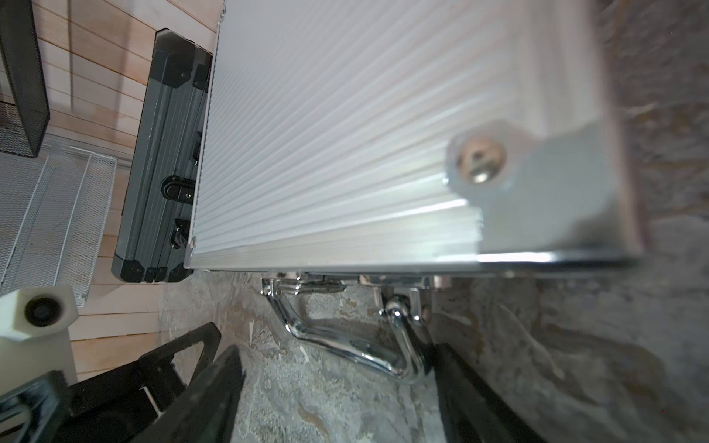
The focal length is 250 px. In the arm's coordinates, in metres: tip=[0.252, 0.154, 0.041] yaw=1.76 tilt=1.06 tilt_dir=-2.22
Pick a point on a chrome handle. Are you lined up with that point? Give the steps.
Chrome handle: at (402, 365)
Spot straight below the gripper: (390, 348)
Offset right in the picture ≈ 0.007 m
Offset up in the picture ≈ -0.005 m
Picture right, in the arm's axes = (cos(yaw), sin(yaw)) = (cos(1.76), sin(1.76)) = (-0.188, 0.982)
Picture up, in the arm's axes = (-sin(yaw), cos(yaw)) = (-0.982, -0.188)
Move = offset right × picture right + offset up × picture up = 0.007 × (-0.188, 0.982) + (-0.005) × (-0.982, -0.188) = (0.004, 0.008) m
Target = tip + move = (0.252, 0.154) + (0.004, 0.008) = (0.256, 0.162) m
Distance to move = √(0.004² + 0.008²) = 0.009 m
Lined up (within 0.02 m)? 0.009 < 0.02, so yes
